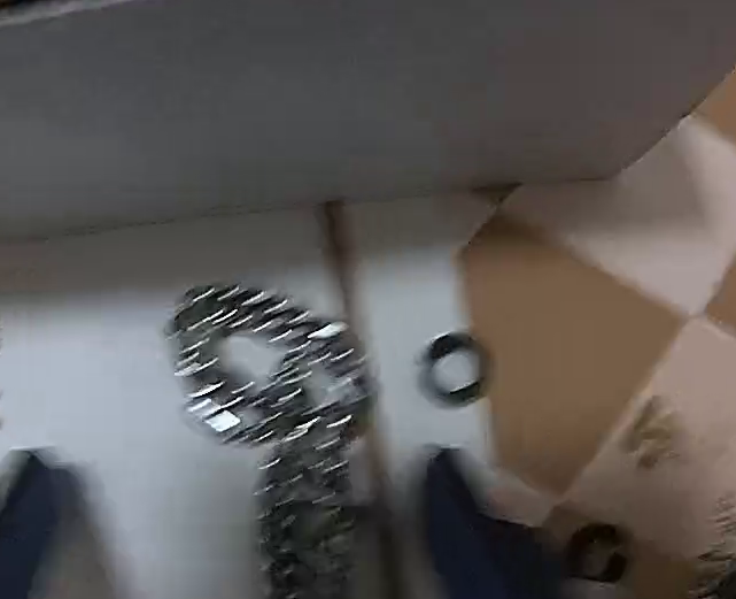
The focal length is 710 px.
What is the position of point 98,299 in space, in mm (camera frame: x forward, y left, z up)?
(128, 52, 0)

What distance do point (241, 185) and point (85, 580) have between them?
78mm

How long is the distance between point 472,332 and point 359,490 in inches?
1.47

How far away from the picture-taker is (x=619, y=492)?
0.442 feet

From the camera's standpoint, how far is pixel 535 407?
0.14m

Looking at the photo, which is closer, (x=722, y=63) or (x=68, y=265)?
(x=722, y=63)

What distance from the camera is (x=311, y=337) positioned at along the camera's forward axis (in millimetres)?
133

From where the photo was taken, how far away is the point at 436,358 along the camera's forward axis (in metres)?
0.14

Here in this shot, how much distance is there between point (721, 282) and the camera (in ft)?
0.49

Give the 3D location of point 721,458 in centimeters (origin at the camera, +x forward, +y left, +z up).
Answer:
(14.0, -8.0, -3.5)

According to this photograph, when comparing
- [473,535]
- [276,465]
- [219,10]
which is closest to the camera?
[219,10]

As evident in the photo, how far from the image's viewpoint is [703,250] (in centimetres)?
15.2

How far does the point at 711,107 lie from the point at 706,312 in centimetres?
5.5

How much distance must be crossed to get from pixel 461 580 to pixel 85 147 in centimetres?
8.6

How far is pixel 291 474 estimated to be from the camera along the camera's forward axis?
0.412ft

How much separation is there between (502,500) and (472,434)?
14 mm

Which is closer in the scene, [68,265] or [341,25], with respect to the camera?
[341,25]

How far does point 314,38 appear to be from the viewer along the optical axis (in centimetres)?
8.3

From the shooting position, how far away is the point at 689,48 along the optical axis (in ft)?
0.33

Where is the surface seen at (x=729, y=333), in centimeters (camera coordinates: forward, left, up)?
(14.8, -8.4, -0.8)

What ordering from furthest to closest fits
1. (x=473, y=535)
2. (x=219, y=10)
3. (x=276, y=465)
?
(x=276, y=465)
(x=473, y=535)
(x=219, y=10)

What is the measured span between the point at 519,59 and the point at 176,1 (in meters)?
0.05

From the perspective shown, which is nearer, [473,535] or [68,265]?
[473,535]
